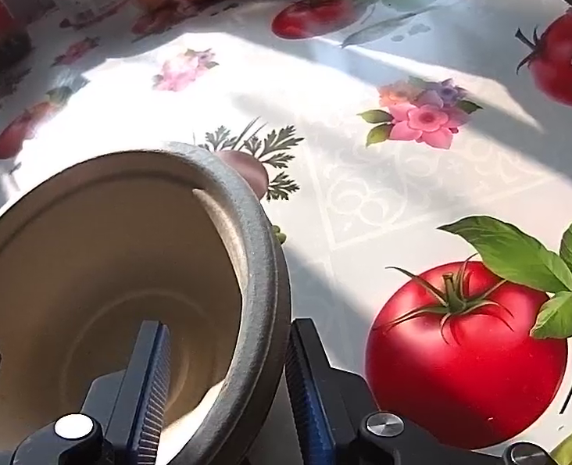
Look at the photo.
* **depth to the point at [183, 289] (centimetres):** 17
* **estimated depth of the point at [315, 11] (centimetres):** 32
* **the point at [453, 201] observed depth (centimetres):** 19
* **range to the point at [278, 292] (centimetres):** 11
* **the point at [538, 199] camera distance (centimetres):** 17
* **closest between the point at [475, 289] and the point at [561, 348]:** point at [561, 348]
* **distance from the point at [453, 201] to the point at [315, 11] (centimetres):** 20
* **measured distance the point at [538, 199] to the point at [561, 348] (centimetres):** 6
